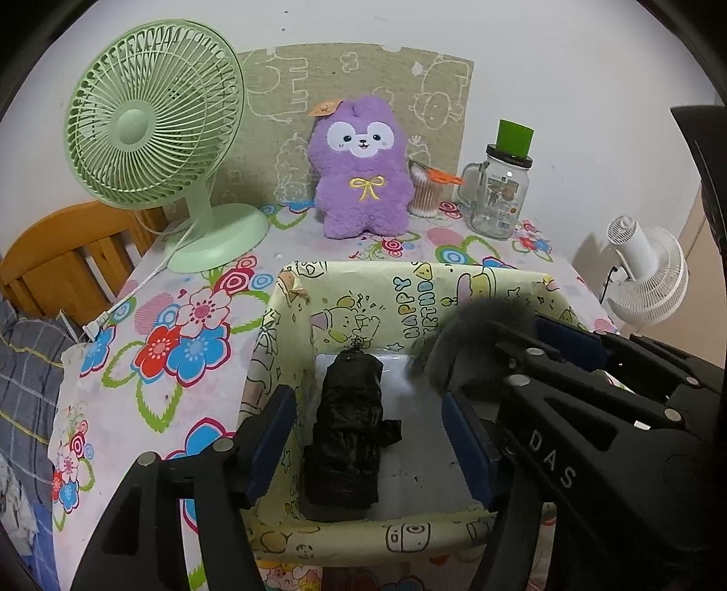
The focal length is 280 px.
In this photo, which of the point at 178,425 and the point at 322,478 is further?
the point at 178,425

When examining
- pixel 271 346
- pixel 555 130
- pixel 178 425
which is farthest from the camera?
pixel 555 130

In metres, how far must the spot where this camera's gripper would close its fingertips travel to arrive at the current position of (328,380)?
0.06

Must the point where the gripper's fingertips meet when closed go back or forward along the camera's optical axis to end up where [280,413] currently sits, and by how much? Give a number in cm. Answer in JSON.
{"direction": "back", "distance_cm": 3.5}

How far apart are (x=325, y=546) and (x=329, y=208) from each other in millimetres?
355

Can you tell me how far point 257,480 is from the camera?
0.07 meters

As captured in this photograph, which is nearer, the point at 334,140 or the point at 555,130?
the point at 334,140

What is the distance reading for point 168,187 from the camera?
216 mm

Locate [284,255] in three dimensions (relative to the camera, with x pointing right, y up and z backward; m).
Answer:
(-0.106, 0.080, -0.343)

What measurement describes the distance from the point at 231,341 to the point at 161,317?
11.0 cm

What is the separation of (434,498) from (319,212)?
41.6cm

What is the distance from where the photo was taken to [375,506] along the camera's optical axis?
0.15m

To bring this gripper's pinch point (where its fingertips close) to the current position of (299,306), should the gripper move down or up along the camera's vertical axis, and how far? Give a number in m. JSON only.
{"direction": "up", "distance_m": 0.042}

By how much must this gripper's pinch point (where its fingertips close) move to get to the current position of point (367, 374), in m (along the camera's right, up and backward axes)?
(0.001, -0.005, -0.061)

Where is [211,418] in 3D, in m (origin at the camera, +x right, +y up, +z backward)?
(-0.127, -0.082, -0.192)

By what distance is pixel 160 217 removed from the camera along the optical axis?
394 mm

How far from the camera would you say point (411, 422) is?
194 mm

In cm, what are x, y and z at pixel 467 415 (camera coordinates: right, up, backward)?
(3.4, -3.3, -8.7)

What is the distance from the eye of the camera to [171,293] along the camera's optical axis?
0.29 metres

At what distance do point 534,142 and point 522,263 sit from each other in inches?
11.18

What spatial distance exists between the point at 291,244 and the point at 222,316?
143 millimetres

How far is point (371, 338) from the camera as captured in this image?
20.9 cm

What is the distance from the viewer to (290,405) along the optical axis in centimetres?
10.5

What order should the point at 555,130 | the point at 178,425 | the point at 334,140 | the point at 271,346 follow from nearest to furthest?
the point at 271,346
the point at 178,425
the point at 334,140
the point at 555,130

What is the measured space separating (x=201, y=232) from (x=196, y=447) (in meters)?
0.29

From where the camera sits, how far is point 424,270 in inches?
6.84

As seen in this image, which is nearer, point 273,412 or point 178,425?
point 273,412
